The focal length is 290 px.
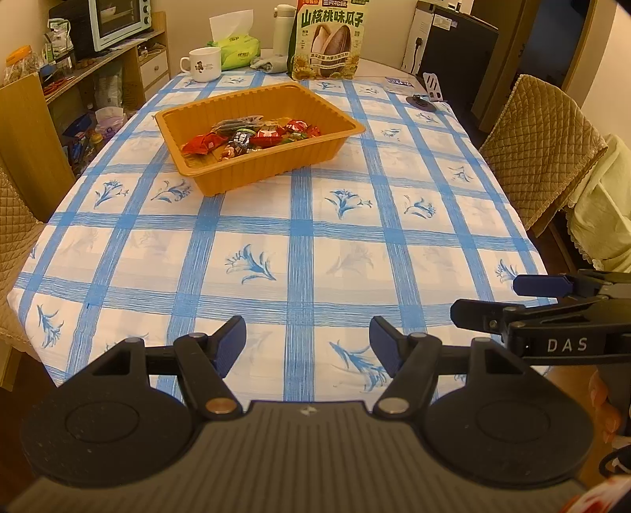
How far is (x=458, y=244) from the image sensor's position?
0.37 meters

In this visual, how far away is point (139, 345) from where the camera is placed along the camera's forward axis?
81 millimetres

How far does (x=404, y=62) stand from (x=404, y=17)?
0.797ft

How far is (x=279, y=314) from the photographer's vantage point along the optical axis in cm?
28.6

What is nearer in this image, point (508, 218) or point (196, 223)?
point (196, 223)

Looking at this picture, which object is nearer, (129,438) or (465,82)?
(129,438)

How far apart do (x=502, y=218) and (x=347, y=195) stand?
11.03 inches

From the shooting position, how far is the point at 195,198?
37.2cm

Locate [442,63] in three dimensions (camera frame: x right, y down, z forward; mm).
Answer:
(540, -744, 914)

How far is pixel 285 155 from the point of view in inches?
14.95

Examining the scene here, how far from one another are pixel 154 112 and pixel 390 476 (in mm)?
689

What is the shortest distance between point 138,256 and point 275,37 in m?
0.82

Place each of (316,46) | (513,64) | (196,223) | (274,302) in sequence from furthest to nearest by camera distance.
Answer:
(513,64) > (316,46) > (196,223) > (274,302)

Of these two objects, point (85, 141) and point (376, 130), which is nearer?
point (376, 130)

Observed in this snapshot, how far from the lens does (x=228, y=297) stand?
29.1cm

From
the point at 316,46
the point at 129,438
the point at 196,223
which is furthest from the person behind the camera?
the point at 316,46

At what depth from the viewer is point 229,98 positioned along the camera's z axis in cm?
44.8

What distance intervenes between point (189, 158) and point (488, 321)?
443 mm

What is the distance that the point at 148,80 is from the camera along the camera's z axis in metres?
1.08

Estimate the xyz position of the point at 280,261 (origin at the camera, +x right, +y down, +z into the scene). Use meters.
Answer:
(-0.030, 0.012, 0.326)

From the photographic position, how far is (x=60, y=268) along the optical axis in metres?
0.28

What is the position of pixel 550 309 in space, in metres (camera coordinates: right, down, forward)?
(0.118, 0.029, 0.105)

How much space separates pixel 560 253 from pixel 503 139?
1307mm
